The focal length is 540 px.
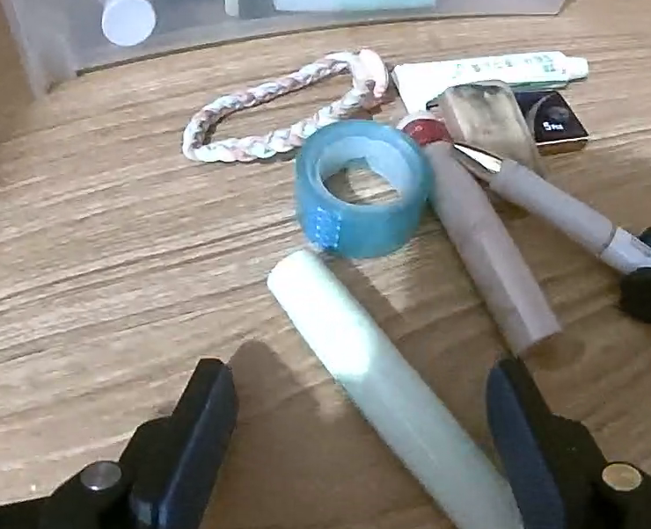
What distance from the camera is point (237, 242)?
0.507ft

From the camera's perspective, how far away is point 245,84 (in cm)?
19.2

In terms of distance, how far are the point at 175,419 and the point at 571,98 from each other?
195 millimetres

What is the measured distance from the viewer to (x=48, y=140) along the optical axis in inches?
6.80

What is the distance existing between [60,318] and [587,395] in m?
0.146

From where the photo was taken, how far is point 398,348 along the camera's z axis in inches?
5.48

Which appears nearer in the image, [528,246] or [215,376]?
[215,376]

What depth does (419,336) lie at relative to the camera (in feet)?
0.465

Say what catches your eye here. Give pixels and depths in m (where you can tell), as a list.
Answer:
- braided bracelet [266,103]
- clear plastic bin [275,19]
- white pen [557,204]: 0.145 m
- pale green tube [407,397]: 0.117 m

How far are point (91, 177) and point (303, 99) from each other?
0.260 ft

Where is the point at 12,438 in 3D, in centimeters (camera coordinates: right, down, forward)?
(-8.1, 4.5, 11.8)

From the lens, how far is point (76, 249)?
149 millimetres

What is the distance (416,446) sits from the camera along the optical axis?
11.3 centimetres

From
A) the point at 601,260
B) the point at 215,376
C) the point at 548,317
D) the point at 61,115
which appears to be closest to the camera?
the point at 215,376

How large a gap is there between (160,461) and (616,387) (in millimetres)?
120

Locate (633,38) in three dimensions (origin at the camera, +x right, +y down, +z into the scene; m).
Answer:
(0.165, -0.121, 0.239)

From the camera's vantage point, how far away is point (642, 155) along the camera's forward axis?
0.187 meters
